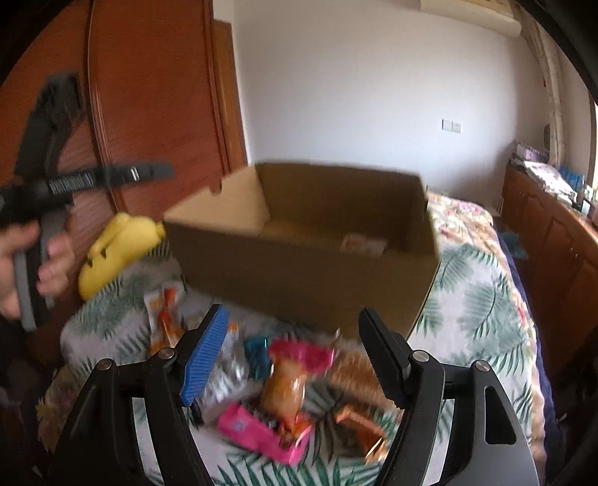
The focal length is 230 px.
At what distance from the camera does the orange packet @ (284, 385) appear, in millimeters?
Somewhere near 166 millimeters.
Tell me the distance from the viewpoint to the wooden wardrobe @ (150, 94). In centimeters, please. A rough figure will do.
Estimated at 68 centimeters.
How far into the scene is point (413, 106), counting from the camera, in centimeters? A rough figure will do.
140 centimeters, roughly.
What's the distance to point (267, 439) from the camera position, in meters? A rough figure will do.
The camera is 0.14 meters from point (267, 439).
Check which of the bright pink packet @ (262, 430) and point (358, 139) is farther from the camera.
Point (358, 139) lies farther out.
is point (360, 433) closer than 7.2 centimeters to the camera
No
